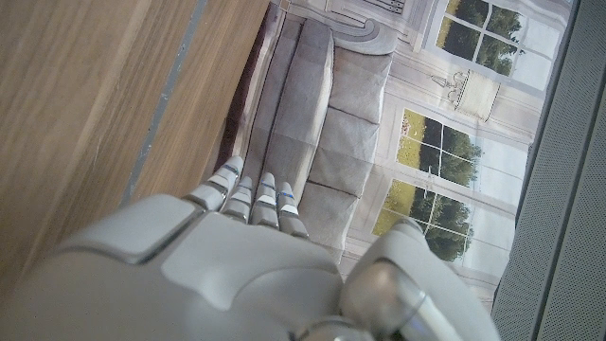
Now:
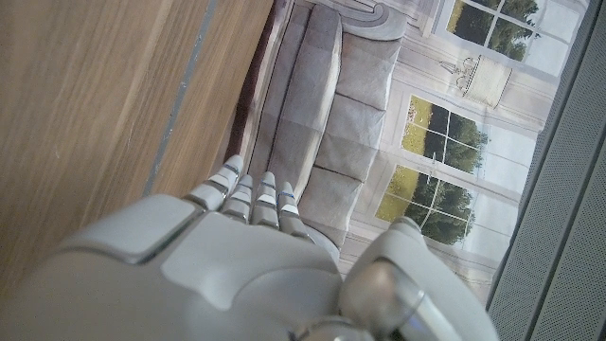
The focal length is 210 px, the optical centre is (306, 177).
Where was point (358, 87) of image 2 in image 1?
[351, 101]
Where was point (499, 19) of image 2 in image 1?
[485, 36]
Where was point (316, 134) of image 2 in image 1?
[309, 148]
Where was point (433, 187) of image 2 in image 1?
[430, 201]
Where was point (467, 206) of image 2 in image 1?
[465, 220]
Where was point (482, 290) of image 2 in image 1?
[484, 308]
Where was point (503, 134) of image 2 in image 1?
[496, 146]
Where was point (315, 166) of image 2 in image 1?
[309, 181]
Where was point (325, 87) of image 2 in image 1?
[317, 101]
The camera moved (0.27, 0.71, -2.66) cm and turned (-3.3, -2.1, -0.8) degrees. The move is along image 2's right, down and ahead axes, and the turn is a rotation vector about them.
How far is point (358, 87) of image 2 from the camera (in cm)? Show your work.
In image 1: (351, 101)
Lens distortion: small, but non-square pixels can throw off triangulation
Depth by eye ~ 57.4 cm
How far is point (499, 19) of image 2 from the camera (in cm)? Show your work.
In image 1: (485, 36)
Lens distortion: small, but non-square pixels can throw off triangulation
Depth by eye ~ 60.5 cm
